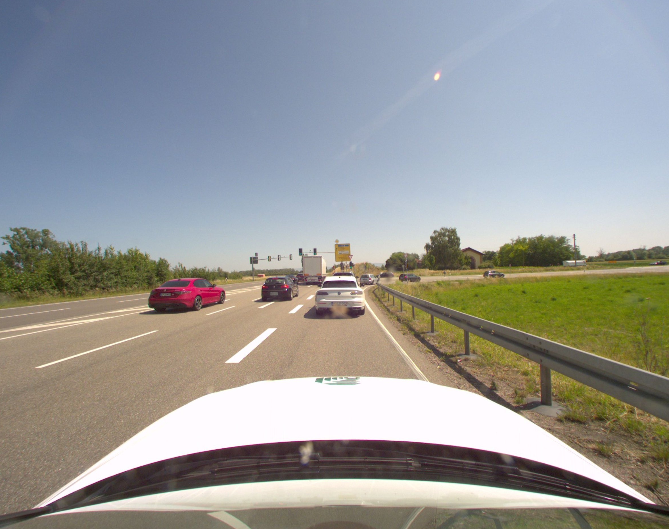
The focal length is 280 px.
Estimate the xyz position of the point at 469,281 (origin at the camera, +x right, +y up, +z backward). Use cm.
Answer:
(2136, -267, -4358)

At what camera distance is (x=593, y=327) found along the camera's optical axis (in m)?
14.5

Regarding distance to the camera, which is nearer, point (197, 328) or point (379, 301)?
point (197, 328)

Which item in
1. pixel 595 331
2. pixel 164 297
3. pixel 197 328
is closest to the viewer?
pixel 197 328

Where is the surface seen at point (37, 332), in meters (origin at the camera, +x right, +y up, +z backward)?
(-8.73, -1.96, -7.99)

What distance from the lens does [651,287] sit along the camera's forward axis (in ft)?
101

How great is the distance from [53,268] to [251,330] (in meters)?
24.3

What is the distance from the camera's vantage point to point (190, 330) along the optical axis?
25.6 feet

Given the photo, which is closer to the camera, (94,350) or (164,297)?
(94,350)

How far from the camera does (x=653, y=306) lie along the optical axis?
18694 millimetres

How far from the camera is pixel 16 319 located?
10.7 meters

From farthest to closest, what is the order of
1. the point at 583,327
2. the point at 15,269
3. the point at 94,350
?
the point at 15,269 → the point at 583,327 → the point at 94,350

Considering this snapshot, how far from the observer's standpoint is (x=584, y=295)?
26.6 metres

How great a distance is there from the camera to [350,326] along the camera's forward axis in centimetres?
874

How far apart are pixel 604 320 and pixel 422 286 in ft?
69.4

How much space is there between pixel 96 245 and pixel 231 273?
38666 mm

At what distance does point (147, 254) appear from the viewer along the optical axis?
103ft

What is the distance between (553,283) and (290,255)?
53.1m

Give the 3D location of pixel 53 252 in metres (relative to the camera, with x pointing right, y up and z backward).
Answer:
(-22.33, 0.90, -21.84)

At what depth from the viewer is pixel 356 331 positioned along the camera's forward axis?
7.32m

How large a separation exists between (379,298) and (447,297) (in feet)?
61.6

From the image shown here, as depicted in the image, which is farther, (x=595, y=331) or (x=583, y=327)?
(x=583, y=327)

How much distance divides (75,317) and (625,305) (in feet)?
110
